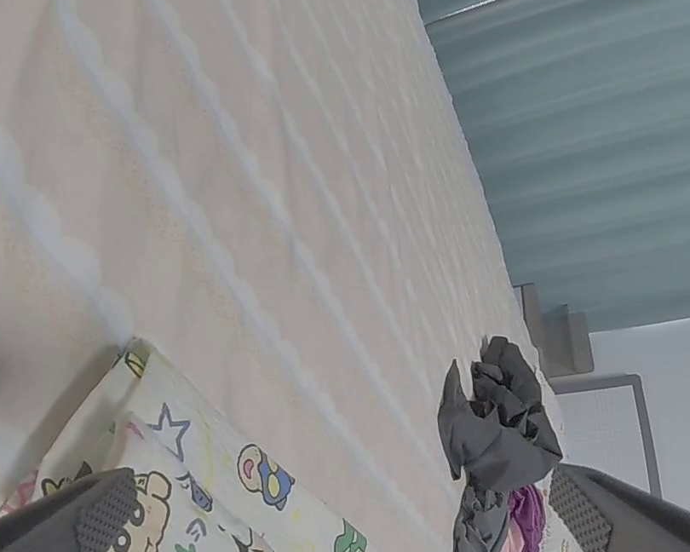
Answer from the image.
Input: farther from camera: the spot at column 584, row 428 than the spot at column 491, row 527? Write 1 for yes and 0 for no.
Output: 1
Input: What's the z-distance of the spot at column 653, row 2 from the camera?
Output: Its depth is about 101.8 cm.
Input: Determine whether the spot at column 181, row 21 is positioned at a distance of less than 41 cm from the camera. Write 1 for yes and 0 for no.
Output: 1
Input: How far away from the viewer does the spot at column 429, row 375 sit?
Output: About 55.8 cm from the camera.
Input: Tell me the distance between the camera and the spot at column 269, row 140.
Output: Its depth is about 32.8 cm.
